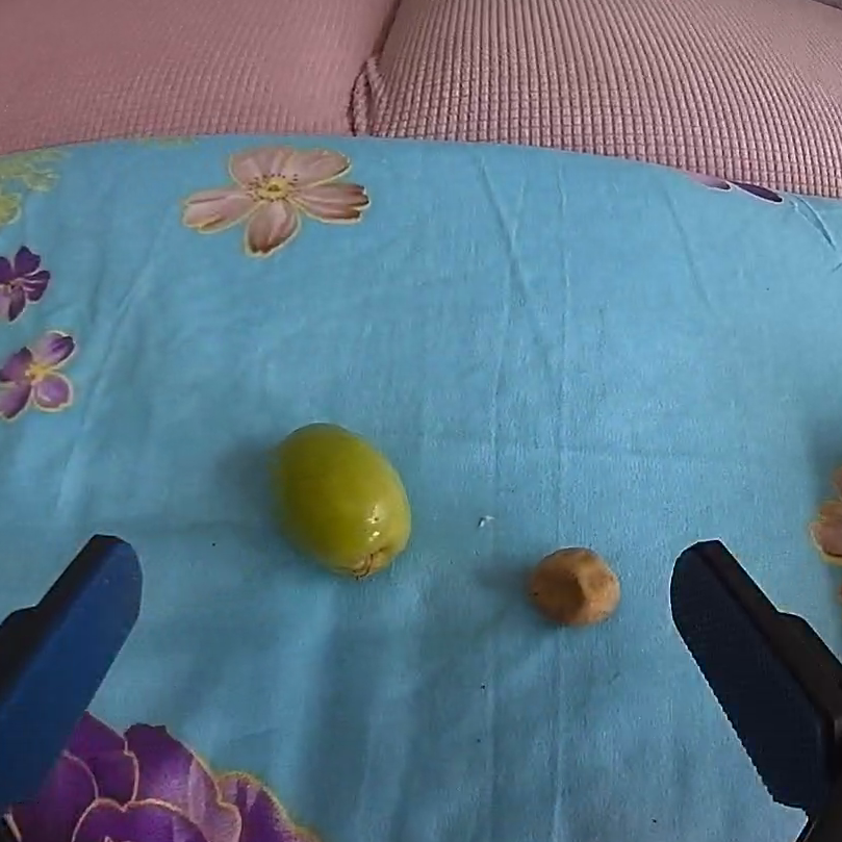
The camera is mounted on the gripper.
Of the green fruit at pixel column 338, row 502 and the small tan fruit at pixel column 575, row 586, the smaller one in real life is the small tan fruit.
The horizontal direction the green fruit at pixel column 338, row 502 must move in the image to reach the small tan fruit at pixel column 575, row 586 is right.
